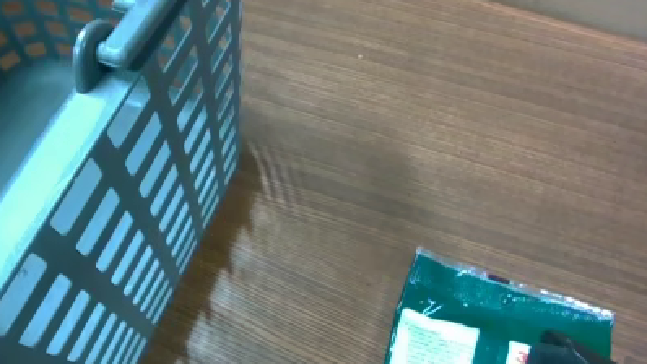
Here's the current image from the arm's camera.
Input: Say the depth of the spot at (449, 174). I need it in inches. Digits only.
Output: 17.4
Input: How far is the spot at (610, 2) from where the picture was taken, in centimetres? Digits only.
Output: 49.3
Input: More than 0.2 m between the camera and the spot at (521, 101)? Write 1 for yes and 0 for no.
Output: 1
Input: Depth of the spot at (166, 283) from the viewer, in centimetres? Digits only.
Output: 33.1
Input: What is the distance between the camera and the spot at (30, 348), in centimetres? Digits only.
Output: 16.6
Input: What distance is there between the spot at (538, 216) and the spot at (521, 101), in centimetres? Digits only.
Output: 10.7
